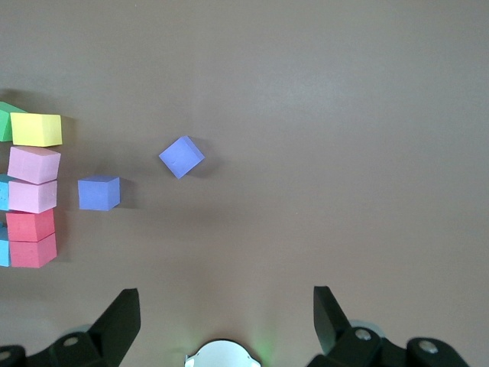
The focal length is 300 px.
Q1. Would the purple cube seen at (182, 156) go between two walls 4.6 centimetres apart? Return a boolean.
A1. False

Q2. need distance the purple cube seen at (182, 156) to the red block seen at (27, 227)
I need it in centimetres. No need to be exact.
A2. 36 centimetres

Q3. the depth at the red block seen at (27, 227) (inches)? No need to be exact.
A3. 24 inches

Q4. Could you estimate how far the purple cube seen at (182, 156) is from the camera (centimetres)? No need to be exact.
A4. 58 centimetres

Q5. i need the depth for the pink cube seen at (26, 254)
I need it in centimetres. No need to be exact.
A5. 63 centimetres

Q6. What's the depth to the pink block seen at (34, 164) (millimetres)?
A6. 585 millimetres

